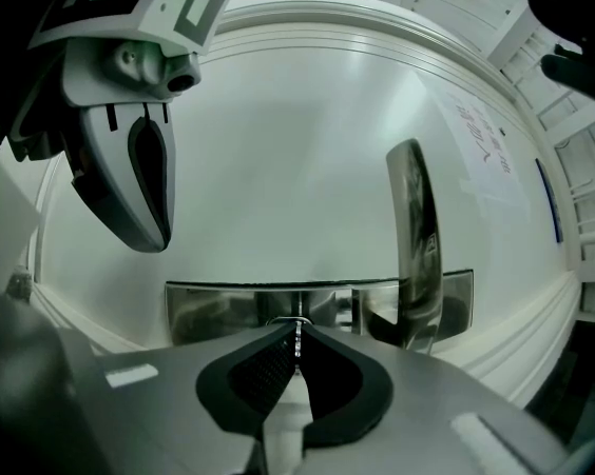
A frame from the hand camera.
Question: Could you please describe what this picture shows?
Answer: A wide-angle robot camera view shows a white door with a shiny lever handle on a long plate, with grey and black gripper parts at the left and bottom.

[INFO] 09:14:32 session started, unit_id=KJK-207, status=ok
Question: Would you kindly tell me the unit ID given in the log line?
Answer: KJK-207

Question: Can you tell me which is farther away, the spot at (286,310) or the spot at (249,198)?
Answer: the spot at (249,198)

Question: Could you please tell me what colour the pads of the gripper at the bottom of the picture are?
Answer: The pads are black.

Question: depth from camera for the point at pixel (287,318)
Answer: 119 mm

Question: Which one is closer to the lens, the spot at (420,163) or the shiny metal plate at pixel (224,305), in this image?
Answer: the spot at (420,163)

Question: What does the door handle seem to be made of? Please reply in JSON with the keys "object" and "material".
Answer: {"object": "door handle", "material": "metal"}

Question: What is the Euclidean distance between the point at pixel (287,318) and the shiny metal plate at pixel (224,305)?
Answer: 56 mm

